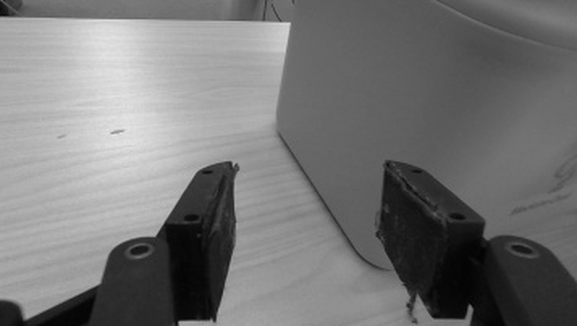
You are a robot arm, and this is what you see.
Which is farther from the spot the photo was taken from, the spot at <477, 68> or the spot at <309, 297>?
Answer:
spot at <309, 297>
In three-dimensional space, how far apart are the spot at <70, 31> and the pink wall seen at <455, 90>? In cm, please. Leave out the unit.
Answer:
35.1
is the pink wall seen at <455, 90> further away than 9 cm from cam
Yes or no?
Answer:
yes
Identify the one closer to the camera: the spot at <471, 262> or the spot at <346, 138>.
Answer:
spot at <471, 262>
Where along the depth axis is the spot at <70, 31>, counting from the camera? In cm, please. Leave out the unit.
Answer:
32.7
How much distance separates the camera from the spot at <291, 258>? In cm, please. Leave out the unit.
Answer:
18.2
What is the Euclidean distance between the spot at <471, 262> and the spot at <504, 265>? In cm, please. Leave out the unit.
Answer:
1.1
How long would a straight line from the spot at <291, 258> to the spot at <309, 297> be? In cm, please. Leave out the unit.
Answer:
2.2
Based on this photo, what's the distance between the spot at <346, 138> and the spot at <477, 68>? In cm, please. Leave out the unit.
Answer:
7.5
